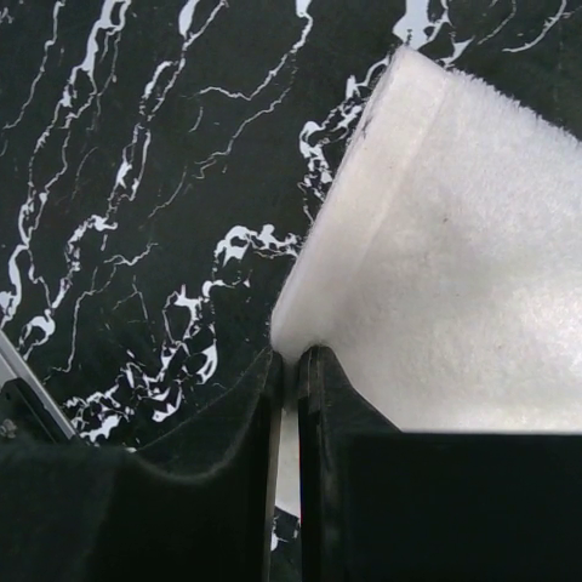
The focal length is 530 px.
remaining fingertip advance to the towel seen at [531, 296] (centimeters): 5
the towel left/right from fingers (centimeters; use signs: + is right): 9
